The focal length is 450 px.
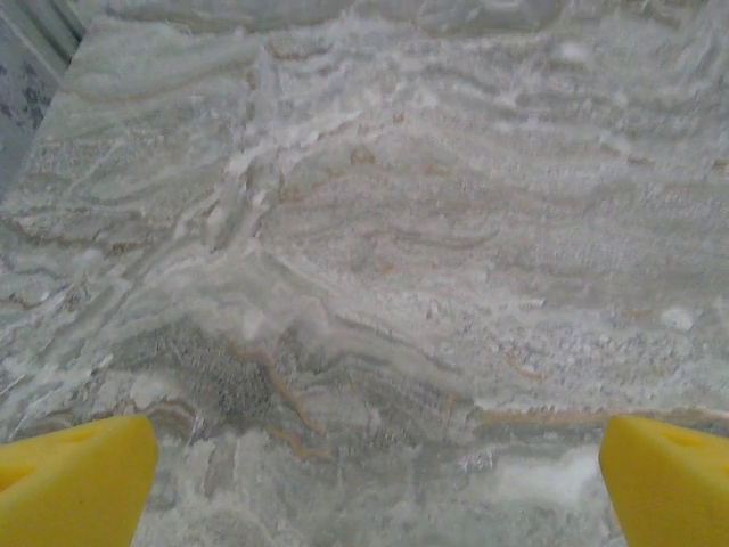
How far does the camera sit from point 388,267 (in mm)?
208

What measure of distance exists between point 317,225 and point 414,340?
0.264ft

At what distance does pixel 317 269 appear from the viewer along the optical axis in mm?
215

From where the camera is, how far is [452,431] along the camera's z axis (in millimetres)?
168

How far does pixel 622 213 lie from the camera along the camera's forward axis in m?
0.201

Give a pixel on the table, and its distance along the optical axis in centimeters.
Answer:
(456, 206), 21.9 centimeters

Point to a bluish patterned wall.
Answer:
(15, 104)

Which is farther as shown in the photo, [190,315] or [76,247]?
[76,247]

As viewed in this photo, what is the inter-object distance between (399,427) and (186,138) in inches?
8.83

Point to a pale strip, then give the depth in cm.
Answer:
(51, 25), 38.8 cm

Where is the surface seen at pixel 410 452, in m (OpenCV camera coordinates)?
(0.015, 0.067, 0.166)

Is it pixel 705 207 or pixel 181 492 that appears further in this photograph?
pixel 705 207

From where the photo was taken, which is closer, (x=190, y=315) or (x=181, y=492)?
(x=181, y=492)

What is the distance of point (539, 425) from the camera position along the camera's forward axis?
0.163 m

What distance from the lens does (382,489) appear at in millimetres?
162

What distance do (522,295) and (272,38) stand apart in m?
0.263

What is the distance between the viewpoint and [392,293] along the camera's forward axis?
0.201 metres

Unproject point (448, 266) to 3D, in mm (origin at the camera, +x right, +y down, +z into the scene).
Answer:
(35, -4, 203)

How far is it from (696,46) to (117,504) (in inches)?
12.88

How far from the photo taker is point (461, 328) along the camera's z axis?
18.7 cm
